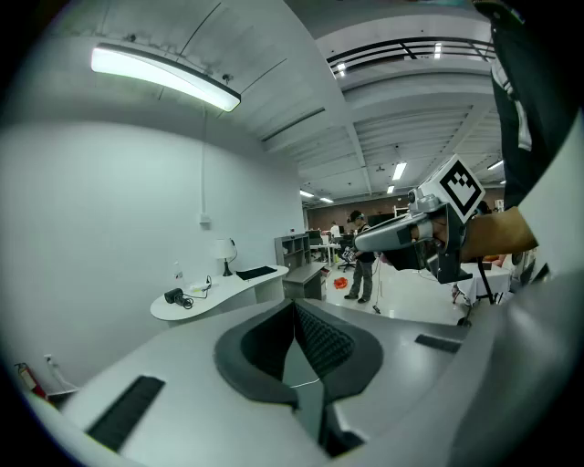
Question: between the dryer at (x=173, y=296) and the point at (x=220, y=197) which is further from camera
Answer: The farther one is the point at (x=220, y=197).

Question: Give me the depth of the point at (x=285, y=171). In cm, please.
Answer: About 239.2 centimeters from the camera.

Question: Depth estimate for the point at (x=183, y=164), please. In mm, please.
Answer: About 1002 millimeters from the camera.

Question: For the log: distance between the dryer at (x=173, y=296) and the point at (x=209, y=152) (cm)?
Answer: It comes to 139.7 centimeters.

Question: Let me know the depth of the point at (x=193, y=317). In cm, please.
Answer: That's 57.7 centimeters.

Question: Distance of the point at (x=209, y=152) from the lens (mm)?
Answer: The camera is 1212 millimeters from the point at (x=209, y=152).

